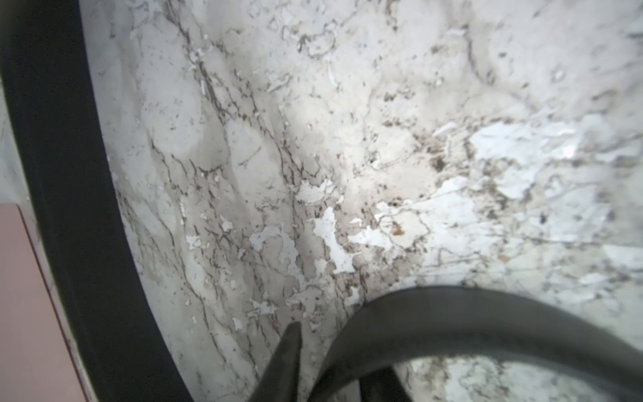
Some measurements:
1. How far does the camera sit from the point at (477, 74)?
2.9 inches
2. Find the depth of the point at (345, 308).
3.9 inches
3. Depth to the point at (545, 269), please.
2.9 inches
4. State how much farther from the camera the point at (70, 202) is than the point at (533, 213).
1.8 inches
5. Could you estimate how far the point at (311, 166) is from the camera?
3.8 inches
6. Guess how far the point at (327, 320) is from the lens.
4.1 inches
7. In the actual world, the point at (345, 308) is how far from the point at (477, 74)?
3.8 inches
